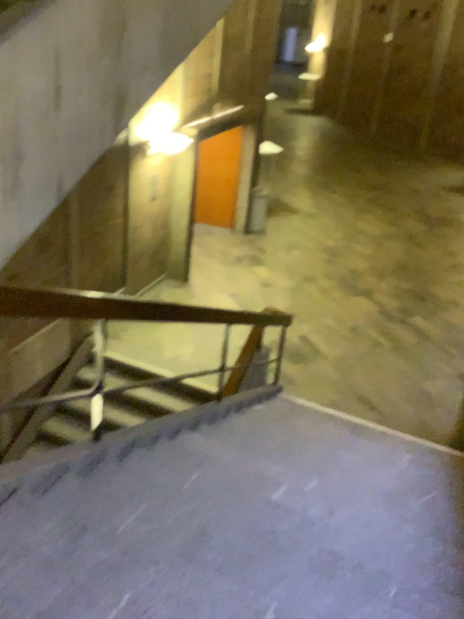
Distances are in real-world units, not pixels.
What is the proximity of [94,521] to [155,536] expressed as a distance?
0.25 m

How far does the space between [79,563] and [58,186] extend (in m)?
1.50

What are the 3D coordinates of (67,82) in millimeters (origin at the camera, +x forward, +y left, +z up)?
(2595, 675, 926)

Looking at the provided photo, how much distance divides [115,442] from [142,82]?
1902mm

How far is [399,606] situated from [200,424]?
2.12 m

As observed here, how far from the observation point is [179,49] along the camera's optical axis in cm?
342

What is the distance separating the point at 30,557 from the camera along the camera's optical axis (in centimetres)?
221

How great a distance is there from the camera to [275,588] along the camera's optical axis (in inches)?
96.9

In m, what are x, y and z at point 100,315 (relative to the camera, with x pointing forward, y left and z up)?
(2.71, 0.55, -0.03)

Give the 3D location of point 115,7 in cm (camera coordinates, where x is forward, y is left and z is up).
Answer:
(276, 51, 132)

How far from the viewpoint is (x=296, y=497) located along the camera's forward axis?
3593mm

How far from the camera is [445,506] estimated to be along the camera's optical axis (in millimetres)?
4253

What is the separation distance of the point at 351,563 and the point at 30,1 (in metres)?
2.67

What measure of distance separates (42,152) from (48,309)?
637mm

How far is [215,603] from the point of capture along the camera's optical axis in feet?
7.29

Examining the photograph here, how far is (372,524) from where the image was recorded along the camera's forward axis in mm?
3489

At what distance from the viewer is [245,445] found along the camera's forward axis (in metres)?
4.32

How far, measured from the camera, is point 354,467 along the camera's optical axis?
15.0 ft
